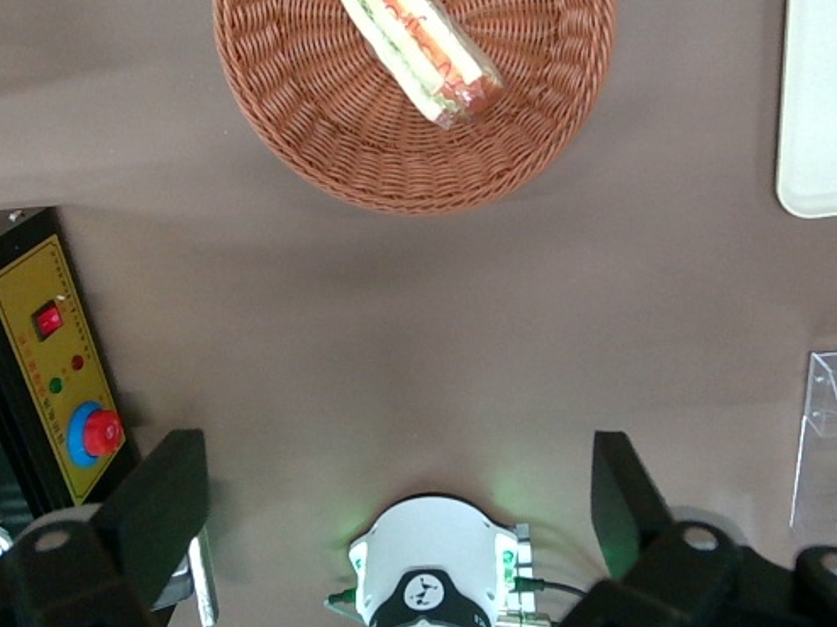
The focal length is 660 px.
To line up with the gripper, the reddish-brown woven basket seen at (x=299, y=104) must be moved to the right in this image.
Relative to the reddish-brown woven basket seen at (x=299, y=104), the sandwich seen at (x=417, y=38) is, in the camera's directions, 10.2 cm right, 2.6 cm up and 9.5 cm back.
